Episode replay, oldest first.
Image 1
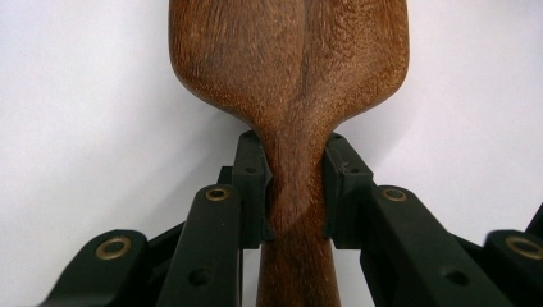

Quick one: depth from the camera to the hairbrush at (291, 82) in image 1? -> About 0.080 meters.
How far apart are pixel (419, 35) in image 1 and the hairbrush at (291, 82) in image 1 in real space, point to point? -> About 0.121 meters.
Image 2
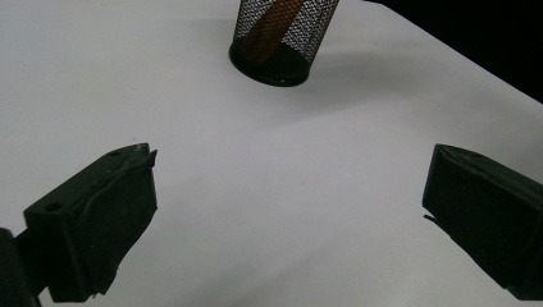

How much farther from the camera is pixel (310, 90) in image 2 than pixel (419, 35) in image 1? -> 0.111 meters.
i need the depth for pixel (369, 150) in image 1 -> About 0.137 meters.
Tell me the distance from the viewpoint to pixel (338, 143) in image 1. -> About 0.093 meters.
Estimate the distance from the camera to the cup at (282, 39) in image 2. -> About 0.227 meters.
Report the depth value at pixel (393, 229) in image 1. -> About 0.060 meters.
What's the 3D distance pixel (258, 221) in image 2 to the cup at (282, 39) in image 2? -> About 0.150 meters.
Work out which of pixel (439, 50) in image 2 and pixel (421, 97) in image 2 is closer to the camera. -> Pixel (421, 97) in image 2.
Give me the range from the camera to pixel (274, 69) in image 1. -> About 0.079 meters.
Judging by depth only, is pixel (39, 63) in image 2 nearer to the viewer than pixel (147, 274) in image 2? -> No.
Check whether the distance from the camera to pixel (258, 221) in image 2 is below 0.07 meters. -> No.
